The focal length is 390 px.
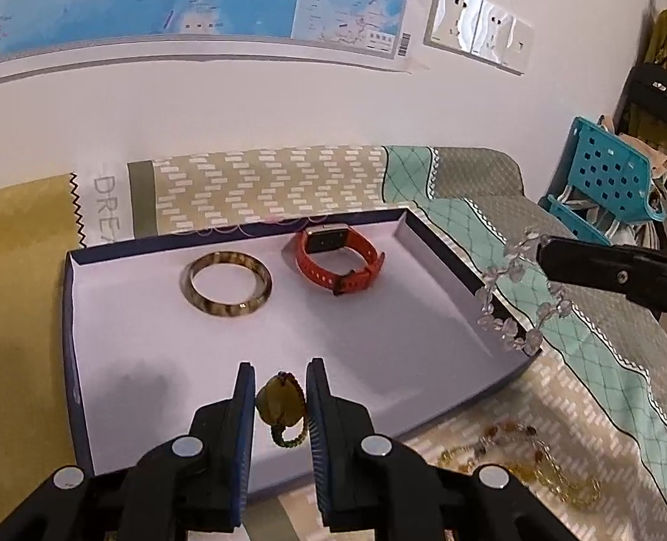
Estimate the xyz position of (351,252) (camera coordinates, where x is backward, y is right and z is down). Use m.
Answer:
(-0.338, 0.016, -0.016)

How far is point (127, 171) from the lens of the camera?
0.288 meters

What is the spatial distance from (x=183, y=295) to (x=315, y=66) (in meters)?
0.258

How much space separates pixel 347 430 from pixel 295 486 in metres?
0.106

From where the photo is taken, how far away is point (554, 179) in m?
0.844

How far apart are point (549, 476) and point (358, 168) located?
0.361m

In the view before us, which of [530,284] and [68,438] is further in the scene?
[530,284]

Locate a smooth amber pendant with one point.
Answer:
[278, 402]

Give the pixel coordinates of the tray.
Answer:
(75, 335)

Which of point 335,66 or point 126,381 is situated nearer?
point 126,381

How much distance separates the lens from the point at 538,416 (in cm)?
24.8

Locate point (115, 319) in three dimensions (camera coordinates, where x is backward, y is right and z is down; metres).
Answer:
(-0.220, -0.140, 0.032)

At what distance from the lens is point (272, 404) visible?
0.388ft

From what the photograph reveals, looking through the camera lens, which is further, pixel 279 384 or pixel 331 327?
pixel 331 327

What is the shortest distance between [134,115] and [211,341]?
20.7cm

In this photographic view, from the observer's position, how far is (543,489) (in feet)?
0.658

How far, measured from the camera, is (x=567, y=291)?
0.387 m

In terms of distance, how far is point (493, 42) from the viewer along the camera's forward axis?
447 millimetres

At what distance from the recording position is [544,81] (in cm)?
57.8
